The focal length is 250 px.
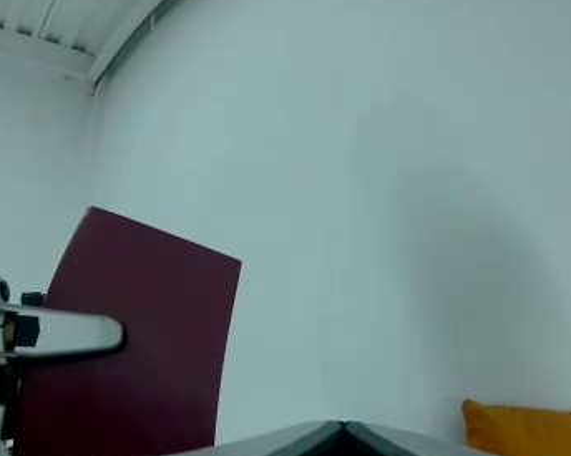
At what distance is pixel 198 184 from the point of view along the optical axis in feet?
2.827

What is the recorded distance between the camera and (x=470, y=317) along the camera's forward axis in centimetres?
34.8

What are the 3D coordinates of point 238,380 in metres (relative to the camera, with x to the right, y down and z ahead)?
(-0.159, 0.436, 0.662)

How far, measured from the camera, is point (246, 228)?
0.700 meters

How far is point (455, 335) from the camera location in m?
0.357

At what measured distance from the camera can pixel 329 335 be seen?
0.511 m

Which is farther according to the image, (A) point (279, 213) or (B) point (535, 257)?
(A) point (279, 213)

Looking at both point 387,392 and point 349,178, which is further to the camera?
point 349,178

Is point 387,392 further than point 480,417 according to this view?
Yes

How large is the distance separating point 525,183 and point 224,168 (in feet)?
2.461

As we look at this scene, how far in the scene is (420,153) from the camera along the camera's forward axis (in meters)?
0.458

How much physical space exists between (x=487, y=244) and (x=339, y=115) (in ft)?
1.403

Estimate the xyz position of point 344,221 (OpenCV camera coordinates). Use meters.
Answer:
(0.123, -0.017, 0.532)

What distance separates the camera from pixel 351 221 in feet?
1.717

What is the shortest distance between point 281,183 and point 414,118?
0.337 m

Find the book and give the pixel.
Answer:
(136,342)

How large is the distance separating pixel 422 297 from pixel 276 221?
387mm

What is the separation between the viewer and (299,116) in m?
0.651
